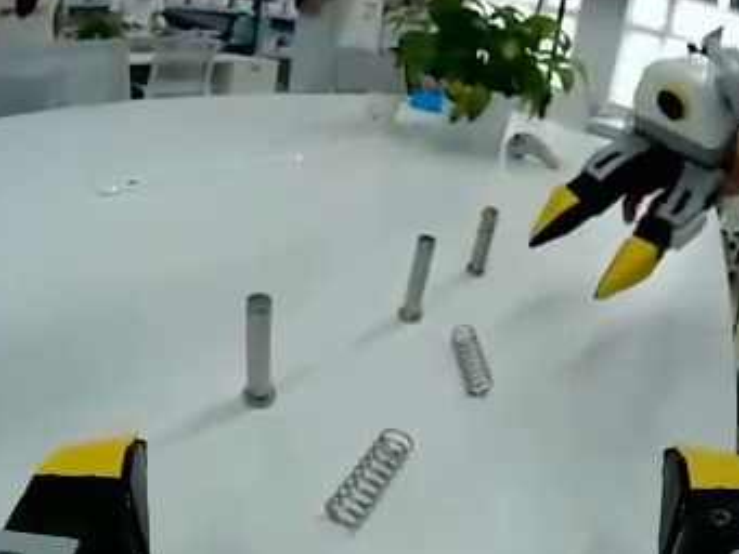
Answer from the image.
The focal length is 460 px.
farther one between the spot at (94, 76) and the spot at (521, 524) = spot at (94, 76)
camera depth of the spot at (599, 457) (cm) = 20
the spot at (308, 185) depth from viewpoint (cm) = 53
